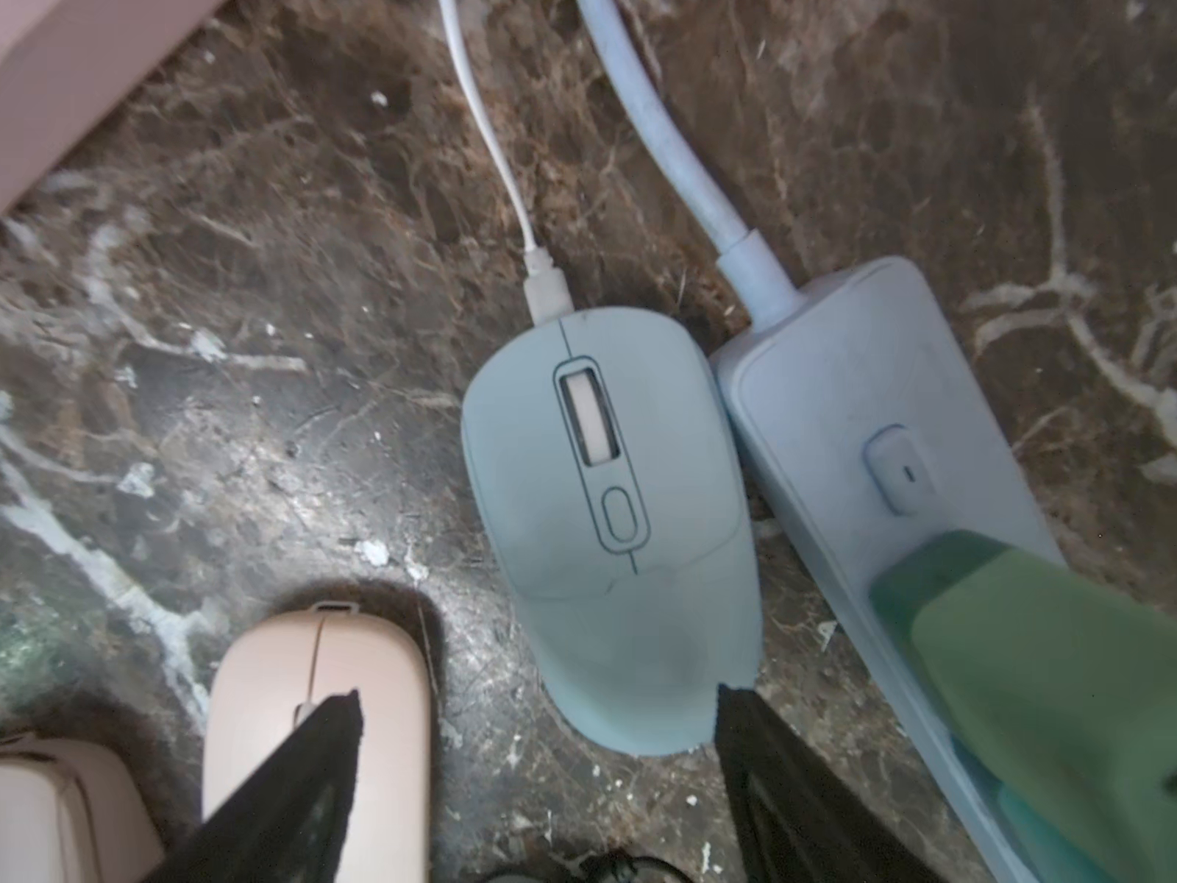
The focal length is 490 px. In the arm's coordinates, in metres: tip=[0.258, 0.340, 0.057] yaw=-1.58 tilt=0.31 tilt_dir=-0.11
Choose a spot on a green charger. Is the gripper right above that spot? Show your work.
Green charger: at (1088, 697)
Where the gripper would land: (539, 676)
Offset right in the picture ≈ 0.077 m
Offset up in the picture ≈ 0.021 m (measured parallel to the ground, though from here the point appears below the landing spot)
Picture right, in the arm's axes = (cos(yaw), sin(yaw)) = (cos(-1.58), sin(-1.58)) = (-0.009, -1.000)
Picture up, in the arm's axes = (-sin(yaw), cos(yaw)) = (1.000, -0.009)
Move = offset right × picture right + offset up × picture up = 0.077 × (-0.009, -1.000) + 0.021 × (1.000, -0.009) = (0.020, -0.077) m
Goal = tip + move = (0.258, 0.340) + (0.020, -0.077) = (0.278, 0.263) m
Distance to move = √(0.020² + (-0.077)²) = 0.080 m
Lined up (within 0.02 m)? 0.080 ≥ 0.02, so no
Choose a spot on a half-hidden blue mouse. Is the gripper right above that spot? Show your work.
Half-hidden blue mouse: at (597, 439)
Where the gripper would land: (539, 676)
Offset right in the picture ≈ 0.012 m
Offset up in the picture ≈ 0.049 m
Picture right, in the arm's axes = (cos(yaw), sin(yaw)) = (cos(-1.58), sin(-1.58)) = (-0.009, -1.000)
Picture up, in the arm's axes = (-sin(yaw), cos(yaw)) = (1.000, -0.009)
Move = offset right × picture right + offset up × picture up = 0.012 × (-0.009, -1.000) + 0.049 × (1.000, -0.009) = (0.049, -0.012) m
Goal = tip + move = (0.258, 0.340) + (0.049, -0.012) = (0.307, 0.328) m
Distance to move = √(0.049² + (-0.012)²) = 0.050 m
Lined up (within 0.02 m)? 0.050 ≥ 0.02, so no
